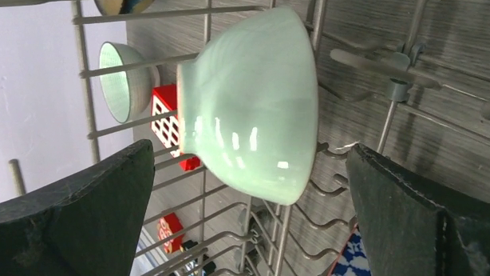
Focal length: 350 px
1. Planning a pinch grasp: is the glossy cream ceramic bowl near (247, 83) narrower than the 2 in finger gap?
nope
2. what depth is the glossy cream ceramic bowl near (247, 83) at
I need it in inches.
around 6.5 in
